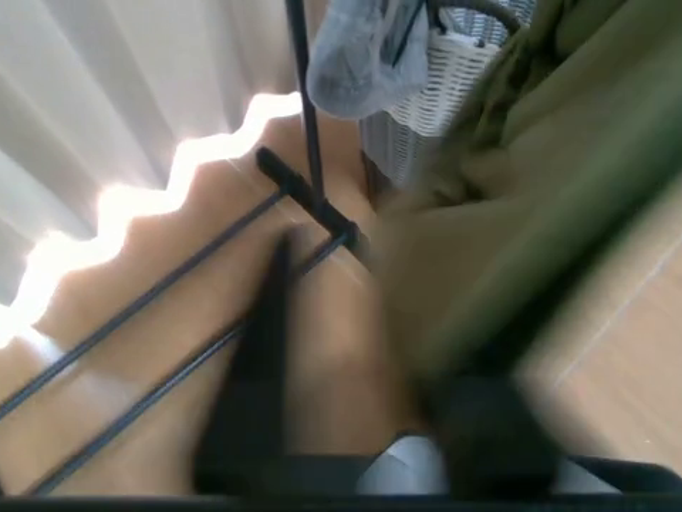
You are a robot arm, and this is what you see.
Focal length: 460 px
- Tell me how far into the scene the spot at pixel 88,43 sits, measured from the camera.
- The spot at pixel 88,43 sits about 649 mm away.
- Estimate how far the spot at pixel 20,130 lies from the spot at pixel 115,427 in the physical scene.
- Somewhere around 489 mm.
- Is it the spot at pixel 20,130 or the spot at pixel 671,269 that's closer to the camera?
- The spot at pixel 20,130 is the nearer one.
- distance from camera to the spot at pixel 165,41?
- Looks like 734 mm.
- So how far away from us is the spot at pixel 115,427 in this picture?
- 728 mm, roughly.
